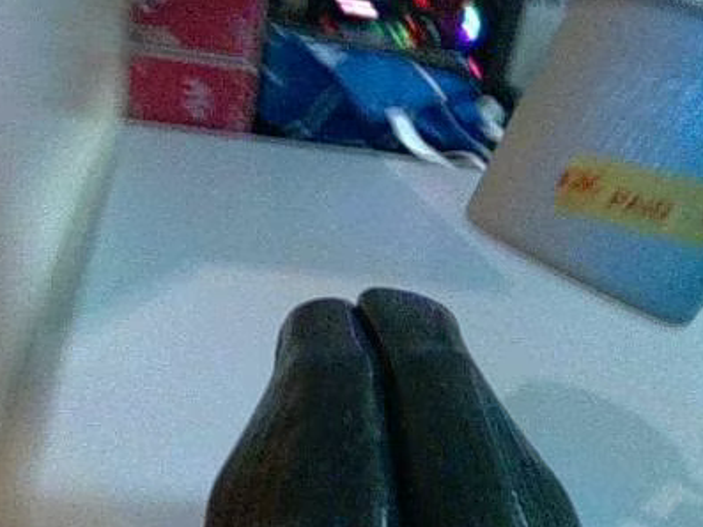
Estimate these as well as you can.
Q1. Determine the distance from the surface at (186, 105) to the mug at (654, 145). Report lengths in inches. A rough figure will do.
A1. Best guess: 27 in.

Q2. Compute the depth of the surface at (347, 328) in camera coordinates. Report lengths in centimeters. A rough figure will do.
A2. 8 cm from the camera.

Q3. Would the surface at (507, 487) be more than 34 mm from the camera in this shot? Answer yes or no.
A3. yes

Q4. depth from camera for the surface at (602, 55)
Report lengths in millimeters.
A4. 216 mm or so.

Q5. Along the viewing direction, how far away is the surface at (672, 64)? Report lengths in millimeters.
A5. That's 205 mm.

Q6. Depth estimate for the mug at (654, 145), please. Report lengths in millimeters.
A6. That's 209 mm.

